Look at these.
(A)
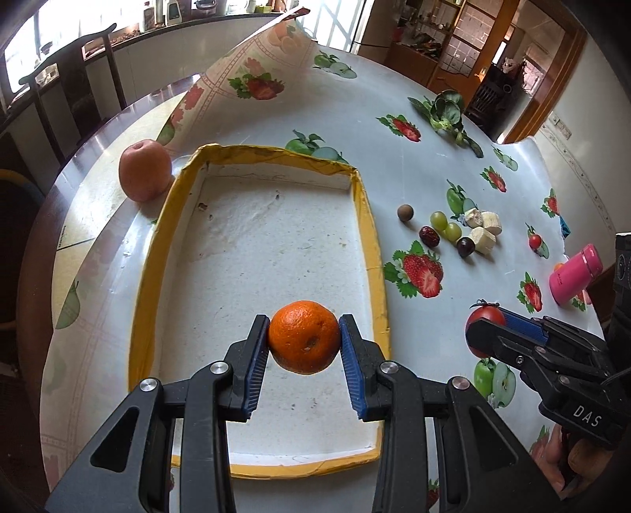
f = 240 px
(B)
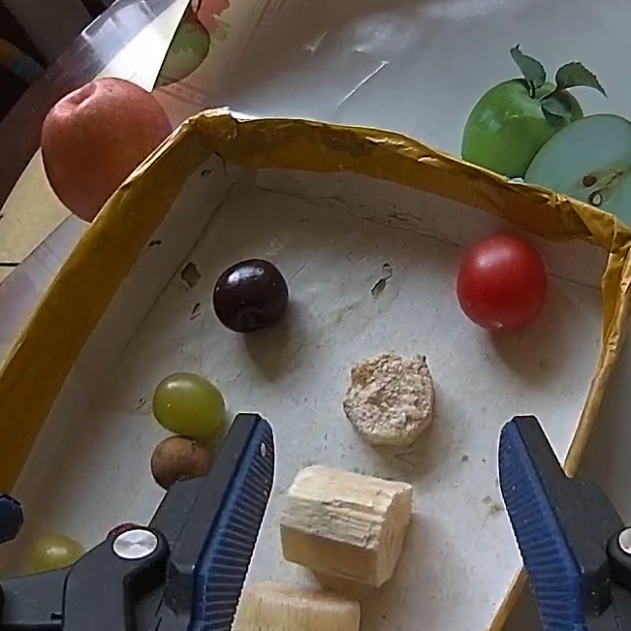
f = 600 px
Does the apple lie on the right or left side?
left
